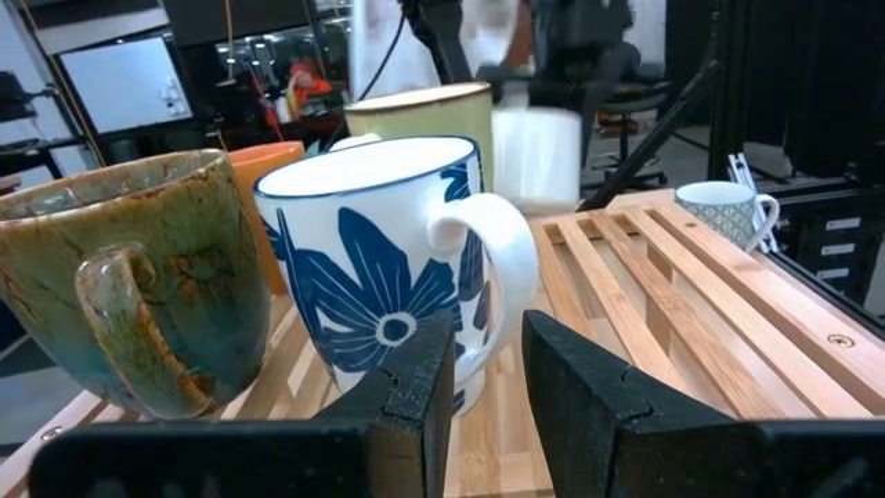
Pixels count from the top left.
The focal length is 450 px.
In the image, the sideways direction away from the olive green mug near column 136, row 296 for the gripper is right.
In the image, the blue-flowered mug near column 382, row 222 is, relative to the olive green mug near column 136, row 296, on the right.
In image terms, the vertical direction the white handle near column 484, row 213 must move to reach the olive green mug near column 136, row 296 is down.
